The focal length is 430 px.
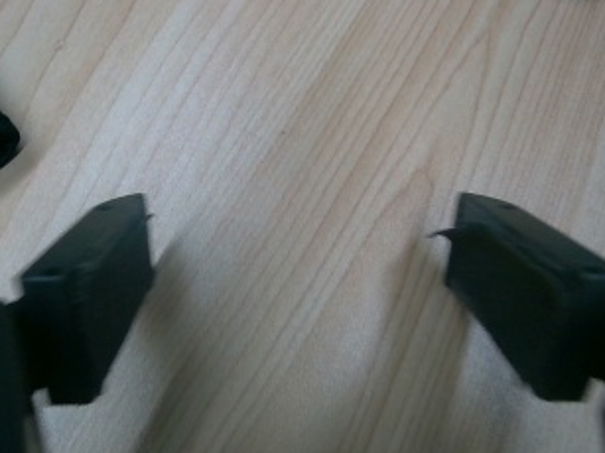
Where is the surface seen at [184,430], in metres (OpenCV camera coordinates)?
(-0.026, 0.044, 0.091)

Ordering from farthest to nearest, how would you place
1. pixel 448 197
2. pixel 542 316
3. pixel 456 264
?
pixel 448 197
pixel 456 264
pixel 542 316

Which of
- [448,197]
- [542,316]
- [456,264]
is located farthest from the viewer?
[448,197]

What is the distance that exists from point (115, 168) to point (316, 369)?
0.240 ft

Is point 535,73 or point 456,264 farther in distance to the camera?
point 535,73

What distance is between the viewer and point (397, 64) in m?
0.129

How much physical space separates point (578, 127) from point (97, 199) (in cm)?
13.3

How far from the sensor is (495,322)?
81mm

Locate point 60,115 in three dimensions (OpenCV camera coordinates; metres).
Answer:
(-0.069, -0.032, 0.116)

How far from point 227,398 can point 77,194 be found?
0.212ft

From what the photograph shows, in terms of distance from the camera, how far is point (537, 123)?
0.125m

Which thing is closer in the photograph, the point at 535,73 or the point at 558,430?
the point at 558,430

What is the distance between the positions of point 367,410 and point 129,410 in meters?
0.052

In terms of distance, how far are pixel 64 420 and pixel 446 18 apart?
15.2 cm

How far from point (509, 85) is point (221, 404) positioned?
0.117m

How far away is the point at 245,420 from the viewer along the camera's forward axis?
0.303 feet

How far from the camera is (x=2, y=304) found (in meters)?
0.058

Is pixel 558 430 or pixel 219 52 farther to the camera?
pixel 219 52

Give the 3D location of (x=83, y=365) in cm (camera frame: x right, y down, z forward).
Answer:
(-3.3, 2.1, 6.3)

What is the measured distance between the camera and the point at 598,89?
0.427 feet

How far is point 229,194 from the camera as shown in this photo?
111 millimetres

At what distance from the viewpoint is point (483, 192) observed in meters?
0.116

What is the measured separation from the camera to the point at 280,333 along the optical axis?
0.100 m
